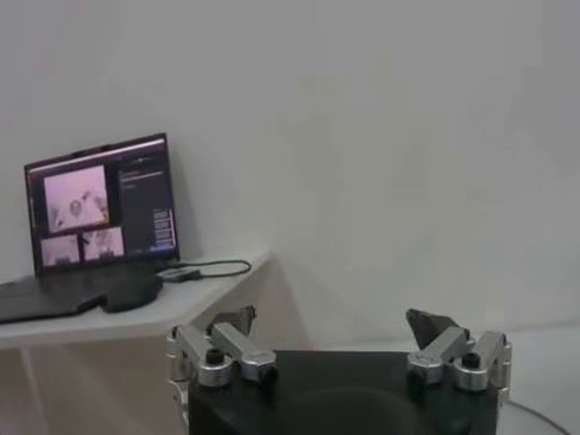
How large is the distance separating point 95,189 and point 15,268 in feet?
1.110

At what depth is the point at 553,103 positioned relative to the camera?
598mm

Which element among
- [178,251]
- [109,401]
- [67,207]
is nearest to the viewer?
[178,251]

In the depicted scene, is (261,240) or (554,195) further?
(261,240)

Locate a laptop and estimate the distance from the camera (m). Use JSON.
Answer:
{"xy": [92, 226], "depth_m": 0.837}

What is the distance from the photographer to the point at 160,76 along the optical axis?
2.631ft

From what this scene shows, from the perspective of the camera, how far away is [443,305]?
0.688 meters

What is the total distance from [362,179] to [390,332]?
29.5cm

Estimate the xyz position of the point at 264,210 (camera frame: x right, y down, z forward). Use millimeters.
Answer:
(-50, -13, 772)

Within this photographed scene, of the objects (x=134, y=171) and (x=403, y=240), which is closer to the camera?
(x=403, y=240)

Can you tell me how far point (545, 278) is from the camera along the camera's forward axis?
2.070ft

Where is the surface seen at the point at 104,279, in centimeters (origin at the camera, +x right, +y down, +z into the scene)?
(-31.1, 10.4, 67.4)

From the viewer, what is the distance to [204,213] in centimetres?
81.2

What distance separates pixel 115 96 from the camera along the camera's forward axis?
0.839m

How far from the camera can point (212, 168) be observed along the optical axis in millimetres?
795

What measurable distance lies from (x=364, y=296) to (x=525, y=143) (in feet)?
1.268

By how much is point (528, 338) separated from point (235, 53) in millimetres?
727

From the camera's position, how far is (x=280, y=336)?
797mm
